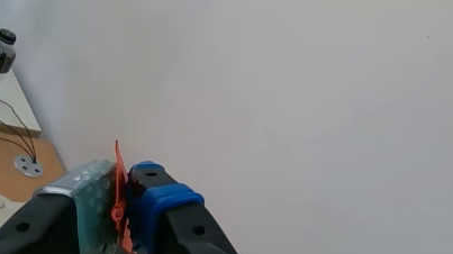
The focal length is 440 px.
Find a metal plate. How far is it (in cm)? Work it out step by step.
Location: (33, 170)
Edge pixels: (14, 158), (41, 175)
Size in pixels = √((41 − 14)² + (175 − 158)²) = 32 px
Actual size ≈ 7.2 cm
Distance from the camera = focal length × actual size ÷ size in pixels = 440 × 7.2 ÷ 32 = 99.0 cm
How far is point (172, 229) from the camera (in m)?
0.093
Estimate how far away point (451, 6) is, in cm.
54.7
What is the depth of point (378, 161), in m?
0.593
